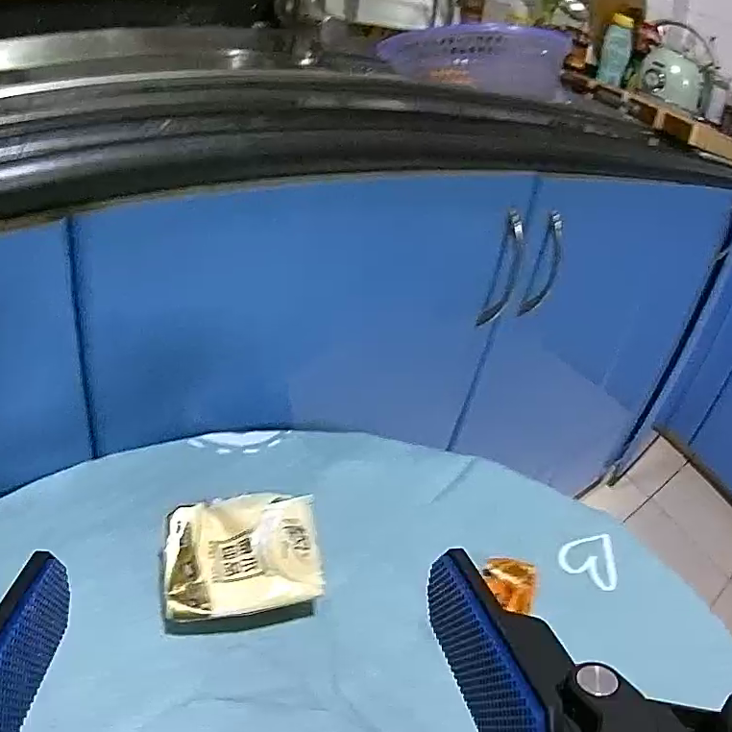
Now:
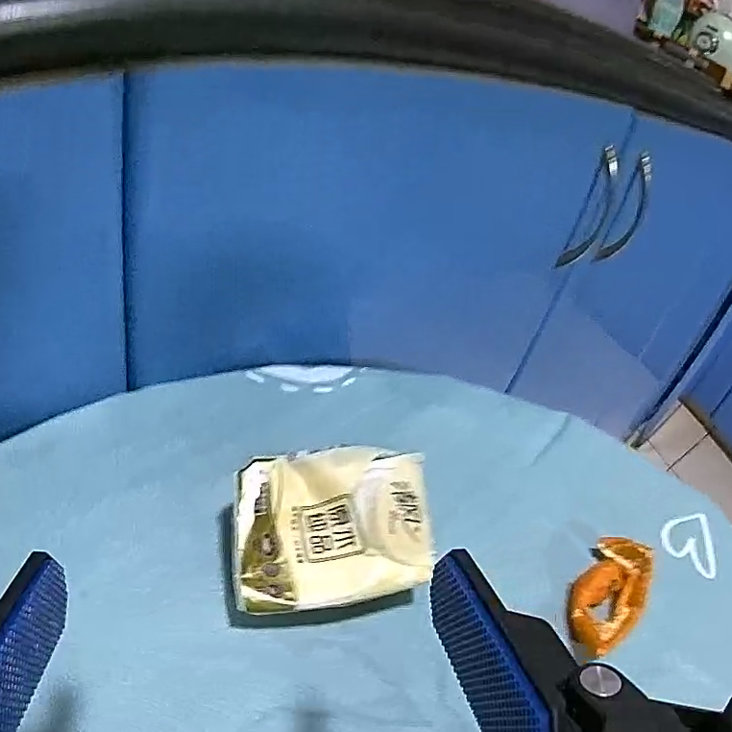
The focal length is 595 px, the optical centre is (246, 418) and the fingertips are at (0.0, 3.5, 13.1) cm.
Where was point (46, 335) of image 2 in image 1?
[22, 416]
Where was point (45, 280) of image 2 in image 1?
[19, 374]
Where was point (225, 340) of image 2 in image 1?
[173, 413]
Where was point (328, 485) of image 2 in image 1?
[236, 524]
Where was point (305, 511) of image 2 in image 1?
[220, 544]
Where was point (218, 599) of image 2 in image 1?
[156, 613]
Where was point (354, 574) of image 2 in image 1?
[257, 590]
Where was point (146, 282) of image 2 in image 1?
[100, 368]
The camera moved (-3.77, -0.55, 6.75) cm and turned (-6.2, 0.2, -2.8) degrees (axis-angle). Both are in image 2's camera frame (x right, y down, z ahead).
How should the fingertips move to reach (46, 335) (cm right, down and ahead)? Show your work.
Same point in image 1: (22, 416)
Lens distortion: too large to triangulate
Depth ≈ 24.6 cm
Right of the camera ≈ -8.7 cm
Down from the camera ≈ -3.6 cm
From the fingertips = (right, down, depth) − fingertips = (-8.7, -3.6, 24.6) − (0.0, 3.5, 13.1) = (-8.7, -7.1, 11.5) cm
Between the fingers? no
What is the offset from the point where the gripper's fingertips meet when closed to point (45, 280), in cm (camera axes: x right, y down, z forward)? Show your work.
Same point in image 1: (19, 374)
Lens distortion: too large to triangulate
Depth ≈ 22.5 cm
Right of the camera ≈ -8.1 cm
Down from the camera ≈ -5.6 cm
From the fingertips = (right, down, depth) − fingertips = (-8.1, -5.6, 22.5) − (0.0, 3.5, 13.1) = (-8.1, -9.1, 9.4) cm
Between the fingers? no
